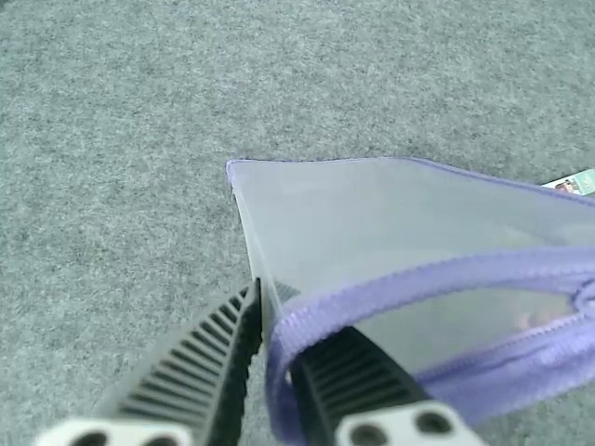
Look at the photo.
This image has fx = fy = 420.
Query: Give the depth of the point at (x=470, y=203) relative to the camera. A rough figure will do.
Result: 11 inches
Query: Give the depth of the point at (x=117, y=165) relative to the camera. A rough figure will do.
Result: 12 inches
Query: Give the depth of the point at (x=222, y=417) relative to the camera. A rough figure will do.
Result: 3 inches
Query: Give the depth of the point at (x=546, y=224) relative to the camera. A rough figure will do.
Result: 11 inches
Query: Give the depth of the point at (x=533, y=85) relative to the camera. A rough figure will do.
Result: 13 inches
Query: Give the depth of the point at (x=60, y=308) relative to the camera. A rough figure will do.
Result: 10 inches
